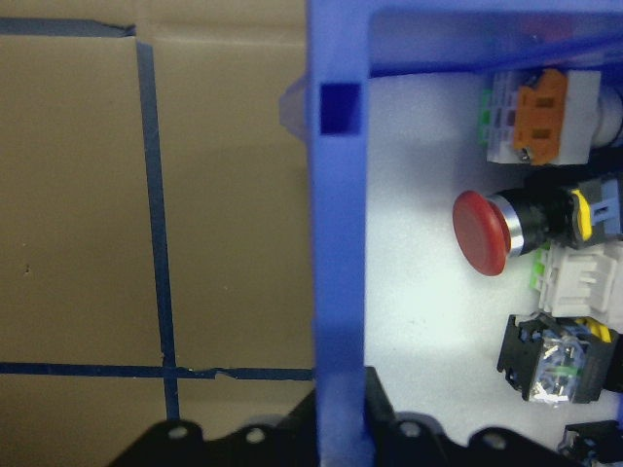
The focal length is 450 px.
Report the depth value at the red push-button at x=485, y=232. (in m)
0.205 meters from the camera.
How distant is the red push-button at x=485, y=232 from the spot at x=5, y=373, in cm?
I get 36.1 centimeters.
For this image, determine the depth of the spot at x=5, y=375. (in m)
Roughly 0.344 meters from the viewpoint.
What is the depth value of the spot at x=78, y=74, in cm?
It's 28.3 centimeters away.
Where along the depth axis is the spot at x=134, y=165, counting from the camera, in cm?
About 29.8 centimeters from the camera.
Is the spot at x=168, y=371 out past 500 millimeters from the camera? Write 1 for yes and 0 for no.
0
